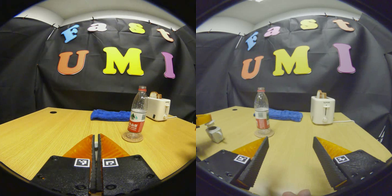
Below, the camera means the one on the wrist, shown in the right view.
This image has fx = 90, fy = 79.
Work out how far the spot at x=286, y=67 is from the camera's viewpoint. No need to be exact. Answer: About 28 inches.
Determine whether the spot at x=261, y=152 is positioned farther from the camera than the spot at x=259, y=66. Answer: no
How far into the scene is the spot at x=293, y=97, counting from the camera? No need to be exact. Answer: Roughly 28 inches from the viewpoint.
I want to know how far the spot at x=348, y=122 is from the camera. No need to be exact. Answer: The camera is 18 inches from the spot at x=348, y=122.
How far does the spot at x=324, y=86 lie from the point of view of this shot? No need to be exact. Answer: Depth: 25 inches.
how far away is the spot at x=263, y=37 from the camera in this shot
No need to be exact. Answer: 33 inches, roughly.
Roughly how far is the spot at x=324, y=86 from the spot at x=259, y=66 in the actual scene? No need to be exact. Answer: The distance is about 27 inches.
